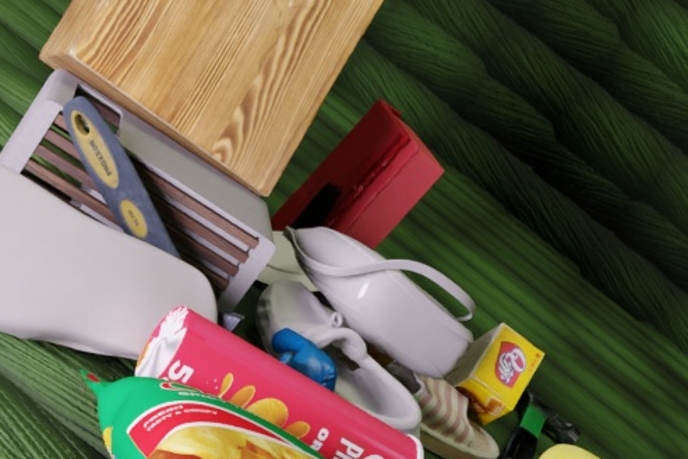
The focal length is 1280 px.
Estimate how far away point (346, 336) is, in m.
1.423
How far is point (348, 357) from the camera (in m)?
1.141
